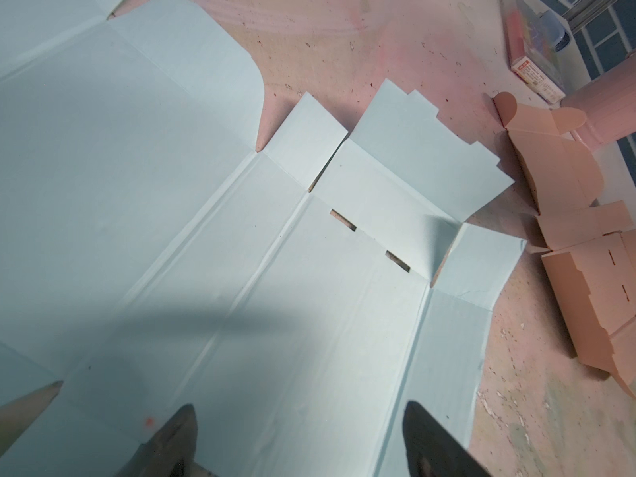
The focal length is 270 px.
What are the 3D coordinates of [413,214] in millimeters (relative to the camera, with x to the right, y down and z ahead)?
(69, -15, 204)

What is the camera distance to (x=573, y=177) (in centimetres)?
39.7

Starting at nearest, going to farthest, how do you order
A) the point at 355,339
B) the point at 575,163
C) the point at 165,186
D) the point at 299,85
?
the point at 165,186, the point at 355,339, the point at 299,85, the point at 575,163

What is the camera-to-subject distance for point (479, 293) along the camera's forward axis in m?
0.178

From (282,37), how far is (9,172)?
18.8 cm

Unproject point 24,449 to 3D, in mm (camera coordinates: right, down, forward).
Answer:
(-108, 72, 84)

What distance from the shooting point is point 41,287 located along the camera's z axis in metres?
0.101

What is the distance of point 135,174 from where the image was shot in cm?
13.2

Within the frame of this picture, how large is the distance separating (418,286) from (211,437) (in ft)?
0.491

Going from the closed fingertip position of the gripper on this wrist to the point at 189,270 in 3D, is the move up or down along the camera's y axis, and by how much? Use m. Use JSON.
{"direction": "up", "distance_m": 0.043}

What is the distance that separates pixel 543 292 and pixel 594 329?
0.155 ft

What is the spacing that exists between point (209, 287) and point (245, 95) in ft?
0.398

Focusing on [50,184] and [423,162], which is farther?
[423,162]

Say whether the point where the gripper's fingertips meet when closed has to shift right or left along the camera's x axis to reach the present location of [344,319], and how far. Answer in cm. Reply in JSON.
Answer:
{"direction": "right", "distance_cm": 2.4}

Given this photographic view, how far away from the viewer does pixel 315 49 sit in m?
0.227

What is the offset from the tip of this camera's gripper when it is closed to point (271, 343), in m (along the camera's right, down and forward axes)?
(-0.017, -0.006, 0.048)

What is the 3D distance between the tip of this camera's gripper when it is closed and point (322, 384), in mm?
57

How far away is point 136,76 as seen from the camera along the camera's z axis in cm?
14.9

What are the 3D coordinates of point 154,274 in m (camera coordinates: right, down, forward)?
(-0.079, 0.016, 0.122)

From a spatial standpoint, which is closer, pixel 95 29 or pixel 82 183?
pixel 82 183

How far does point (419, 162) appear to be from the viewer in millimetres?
191

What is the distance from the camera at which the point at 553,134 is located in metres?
0.413

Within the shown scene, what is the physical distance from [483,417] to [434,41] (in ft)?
1.151

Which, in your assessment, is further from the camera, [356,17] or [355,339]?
[356,17]

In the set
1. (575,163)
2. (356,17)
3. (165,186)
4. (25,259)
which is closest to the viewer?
(25,259)

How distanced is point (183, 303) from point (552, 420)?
0.308 m

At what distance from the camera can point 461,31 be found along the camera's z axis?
0.369 meters
